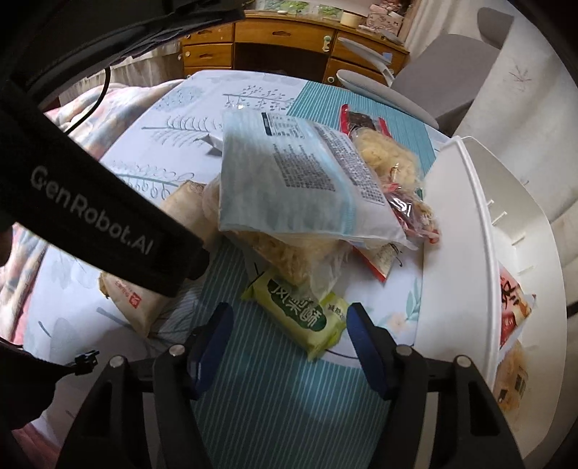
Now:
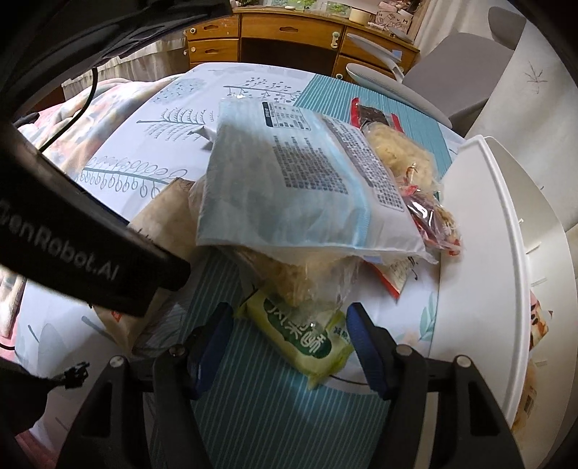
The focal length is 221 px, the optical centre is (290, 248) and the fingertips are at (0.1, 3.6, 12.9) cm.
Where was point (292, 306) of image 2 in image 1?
[292, 285]
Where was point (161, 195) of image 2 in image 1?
[172, 196]
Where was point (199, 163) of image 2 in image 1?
[205, 167]
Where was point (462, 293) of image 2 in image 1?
[444, 279]
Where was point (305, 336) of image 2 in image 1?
[303, 312]
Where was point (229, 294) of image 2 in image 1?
[237, 280]
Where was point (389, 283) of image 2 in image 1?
[376, 268]
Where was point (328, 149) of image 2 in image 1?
[319, 155]
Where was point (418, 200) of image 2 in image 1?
[398, 196]
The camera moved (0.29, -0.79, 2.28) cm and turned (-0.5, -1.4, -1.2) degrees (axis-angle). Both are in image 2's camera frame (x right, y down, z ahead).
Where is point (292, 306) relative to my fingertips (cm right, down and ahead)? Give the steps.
Match in image 1: (292, 285)
Lens distortion: small
Without the rotation = (292, 285) rotated by (0.5, 1.4, 1.2) degrees = (297, 283)
Disparity in y = 283 - 306 = -23 px
Pixels from centre = 283 - 248 = 35 px
Depth = (focal length * move down - pixels from centre * move ahead) / disparity = (221 * (-0.79) - 35 * 2.28) / (-23) = (-174.59 - 79.8) / (-23) = -254.39 / (-23) = 11.1 cm
Right of the camera = (x - centre x) * depth / focal length = (292 - 290) * 11.1 / 221 = 0.1 cm
Down from the camera = (y - centre y) * depth / focal length = (306 - 248) * 11.1 / 221 = 2.9 cm
From the fingertips = (right, down, depth) - fingertips = (0.1, 2.9, 11.1) - (0.1, 3.6, 12.9) = (0.0, -0.7, -1.8) cm
Between the fingers? maybe
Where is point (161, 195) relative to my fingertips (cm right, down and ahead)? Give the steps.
Match in image 1: (172, 196)
Lens distortion: too large to triangulate
Depth: about 13.8 cm
Right of the camera: about -9.4 cm
Down from the camera: about -3.9 cm
From the fingertips = (right, down, depth) - fingertips = (-9.4, -3.9, 13.8) - (0.1, 3.6, 12.9) = (-9.5, -7.5, 0.9) cm
Between the fingers? no
